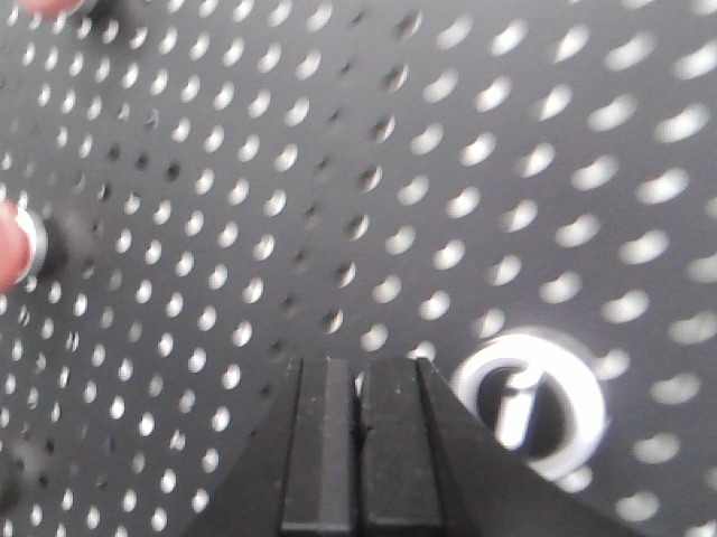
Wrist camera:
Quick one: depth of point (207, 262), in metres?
0.210 metres.
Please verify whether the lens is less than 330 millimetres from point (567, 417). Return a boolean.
True
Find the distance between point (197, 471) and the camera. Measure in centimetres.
20.8 centimetres.
